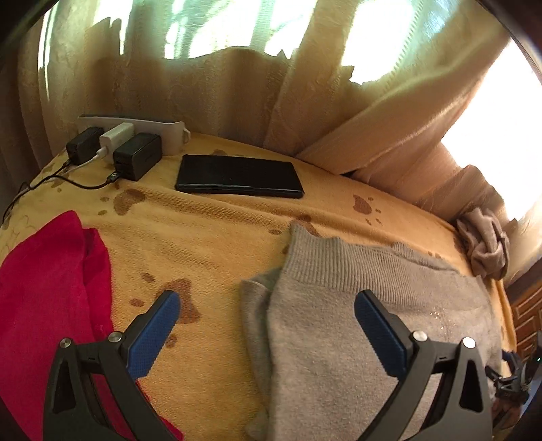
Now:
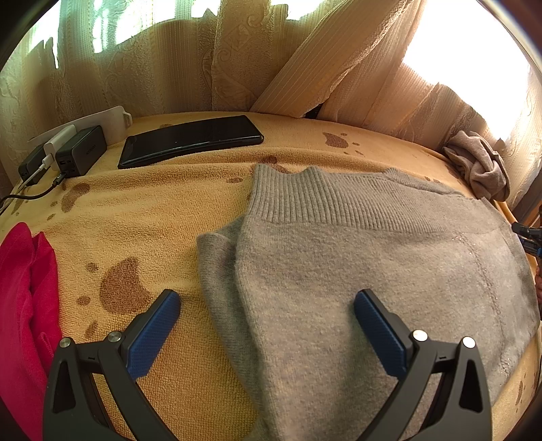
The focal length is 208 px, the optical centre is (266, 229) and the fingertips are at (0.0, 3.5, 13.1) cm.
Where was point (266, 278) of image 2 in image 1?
[286, 321]
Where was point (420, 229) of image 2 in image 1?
[405, 302]
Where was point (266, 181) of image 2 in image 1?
[299, 243]
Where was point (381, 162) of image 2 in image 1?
[394, 234]
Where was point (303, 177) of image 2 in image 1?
[328, 245]
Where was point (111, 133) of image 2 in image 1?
[168, 145]
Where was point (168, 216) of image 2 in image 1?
[219, 252]
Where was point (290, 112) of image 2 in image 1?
[331, 169]
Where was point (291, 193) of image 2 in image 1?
[316, 258]
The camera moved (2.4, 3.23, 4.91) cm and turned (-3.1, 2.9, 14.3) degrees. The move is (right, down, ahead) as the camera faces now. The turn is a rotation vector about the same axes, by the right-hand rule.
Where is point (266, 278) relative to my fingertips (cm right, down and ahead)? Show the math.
In image 1: (286, 321)
Lens distortion: too large to triangulate
Depth ≈ 10.0 cm
Right of the camera = (x - centre x) * depth / focal length = (266 - 266) * 10.0 / 208 = 0.0 cm
Down from the camera = (y - centre y) * depth / focal length = (278 - 229) * 10.0 / 208 = 2.4 cm
Offset = (right, down, depth) - fingertips = (0.0, 2.4, 10.0) - (0.0, 3.5, 13.1) = (0.0, -1.1, -3.1) cm
Between the fingers? no
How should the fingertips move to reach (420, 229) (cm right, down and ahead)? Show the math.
In image 1: (405, 302)
Lens distortion: too large to triangulate
Depth ≈ 14.7 cm
Right of the camera ≈ 13.6 cm
Down from the camera ≈ -0.1 cm
Offset = (right, down, depth) - fingertips = (13.6, -0.1, 14.7) - (0.0, 3.5, 13.1) = (13.6, -3.6, 1.6) cm
Between the fingers? no
